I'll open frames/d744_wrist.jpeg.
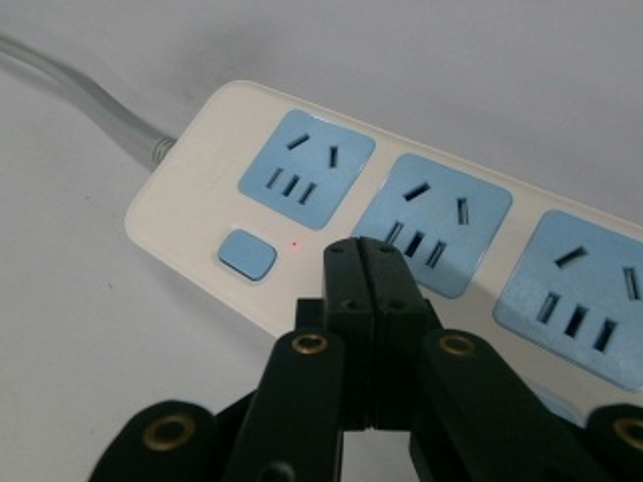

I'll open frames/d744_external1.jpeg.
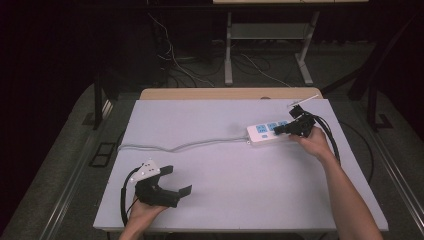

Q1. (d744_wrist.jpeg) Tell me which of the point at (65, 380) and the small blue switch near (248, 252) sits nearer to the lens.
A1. The small blue switch near (248, 252), I think.

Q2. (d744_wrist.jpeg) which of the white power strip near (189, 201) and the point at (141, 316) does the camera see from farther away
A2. The point at (141, 316) is deeper.

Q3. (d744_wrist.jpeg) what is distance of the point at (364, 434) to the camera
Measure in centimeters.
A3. About 12.1 centimeters from the camera.

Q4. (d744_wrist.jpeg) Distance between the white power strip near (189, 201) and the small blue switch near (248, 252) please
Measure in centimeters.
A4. It comes to 2.8 centimeters.

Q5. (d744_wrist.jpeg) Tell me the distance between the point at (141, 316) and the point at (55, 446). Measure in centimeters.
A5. roughly 5.3 centimeters

